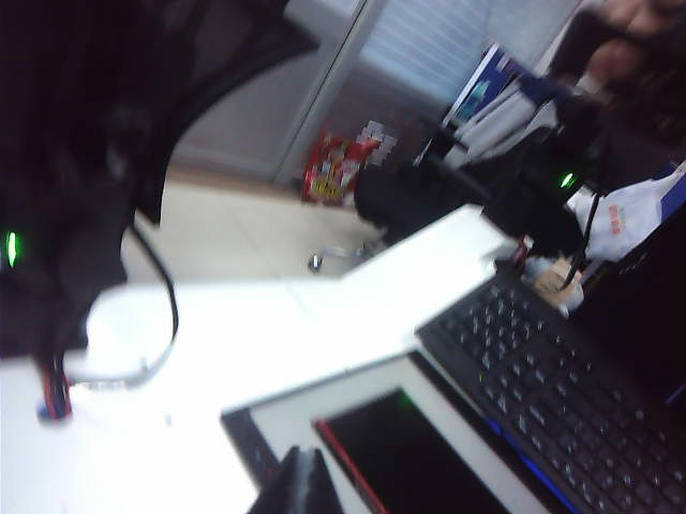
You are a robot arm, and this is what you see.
Question: Using depth, how far is the spot at pixel (485, 54) from the spot at pixel (277, 108) (meters)?
Answer: around 1.52 m

Question: From where this photo was taken, how far away is the spot at pixel (272, 348) (meters)?
Answer: around 0.45 m

Question: Relative to the camera, is the spot at pixel (277, 108) farther off than the spot at pixel (279, 454)?
Answer: yes

Question: how far away is the spot at pixel (485, 54) from the camera in this shot
In meters, please.
Answer: around 3.10 m

